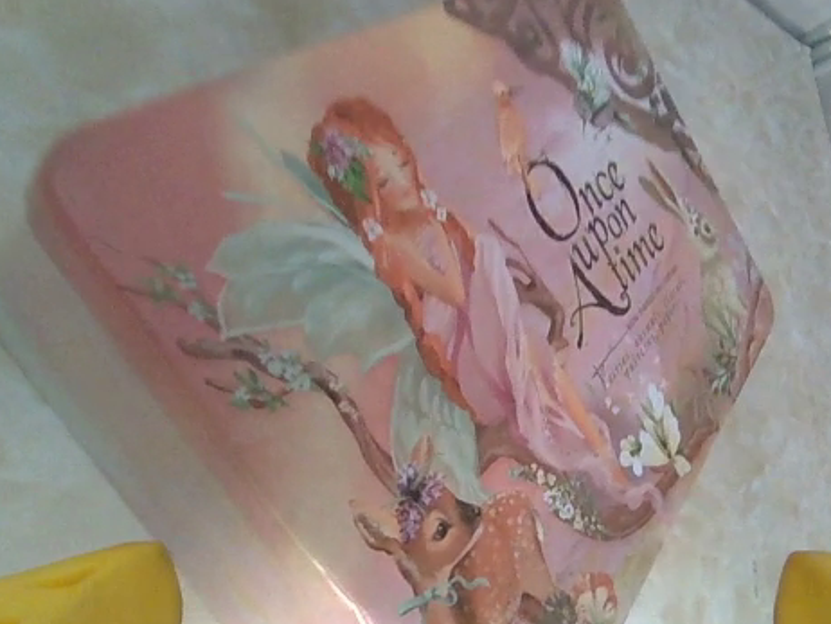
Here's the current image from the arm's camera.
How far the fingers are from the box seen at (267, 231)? 9.2 cm.
